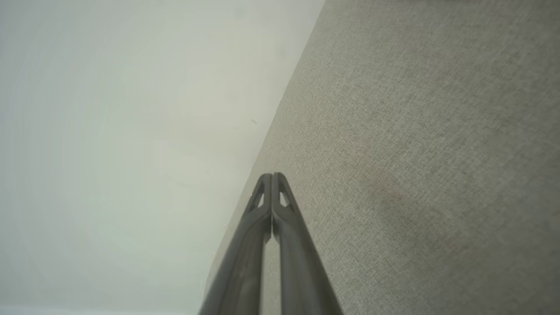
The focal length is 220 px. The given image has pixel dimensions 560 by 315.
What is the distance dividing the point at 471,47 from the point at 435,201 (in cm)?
10.1

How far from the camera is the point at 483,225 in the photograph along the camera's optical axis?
0.103 meters

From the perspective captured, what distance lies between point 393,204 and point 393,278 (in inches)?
1.92

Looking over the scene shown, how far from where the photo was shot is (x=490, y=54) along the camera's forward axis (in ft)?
0.387

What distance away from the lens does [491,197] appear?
0.103m

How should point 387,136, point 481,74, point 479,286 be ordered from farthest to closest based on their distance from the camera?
point 387,136, point 481,74, point 479,286

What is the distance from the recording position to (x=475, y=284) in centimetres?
10.0

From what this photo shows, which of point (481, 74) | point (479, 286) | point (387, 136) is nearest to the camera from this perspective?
point (479, 286)

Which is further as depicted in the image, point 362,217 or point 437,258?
point 362,217

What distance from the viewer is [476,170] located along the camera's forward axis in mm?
112

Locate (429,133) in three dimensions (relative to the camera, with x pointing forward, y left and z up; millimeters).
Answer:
(141, -99, 27)

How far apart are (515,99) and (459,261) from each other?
88 millimetres

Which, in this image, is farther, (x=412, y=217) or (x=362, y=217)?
(x=362, y=217)

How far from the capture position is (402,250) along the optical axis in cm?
13.7

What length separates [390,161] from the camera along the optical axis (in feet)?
0.534

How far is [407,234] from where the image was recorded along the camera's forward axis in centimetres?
13.6

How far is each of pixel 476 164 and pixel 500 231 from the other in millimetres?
36

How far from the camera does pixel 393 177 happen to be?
15.7cm

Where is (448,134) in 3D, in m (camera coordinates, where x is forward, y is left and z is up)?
(0.130, -0.103, 0.025)

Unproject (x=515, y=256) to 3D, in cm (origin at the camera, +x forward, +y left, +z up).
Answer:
(9.0, -10.5, -3.7)

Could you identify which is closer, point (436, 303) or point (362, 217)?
point (436, 303)

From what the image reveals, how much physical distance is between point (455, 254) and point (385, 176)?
6.7 centimetres

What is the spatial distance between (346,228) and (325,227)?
0.090ft
